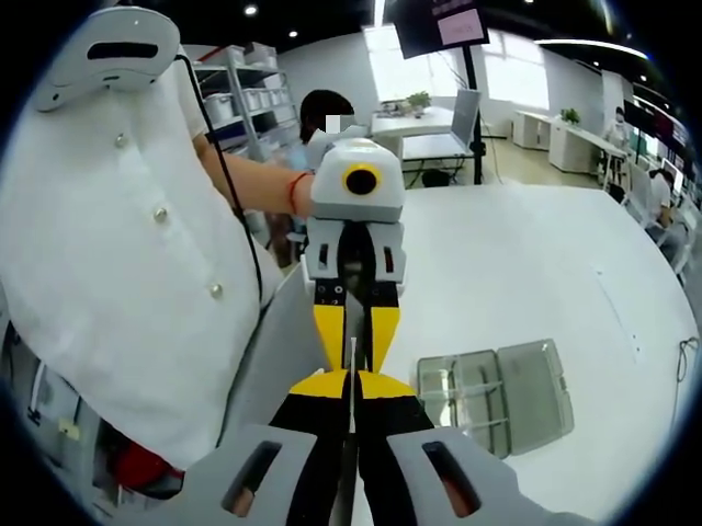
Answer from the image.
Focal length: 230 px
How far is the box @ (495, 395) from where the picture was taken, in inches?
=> 9.5 in
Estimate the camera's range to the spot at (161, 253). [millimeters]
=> 135 mm
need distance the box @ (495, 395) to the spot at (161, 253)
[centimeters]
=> 41.0 cm
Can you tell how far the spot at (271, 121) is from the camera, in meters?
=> 2.391 m
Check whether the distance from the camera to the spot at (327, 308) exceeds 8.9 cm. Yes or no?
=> yes
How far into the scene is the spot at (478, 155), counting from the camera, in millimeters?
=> 787 mm
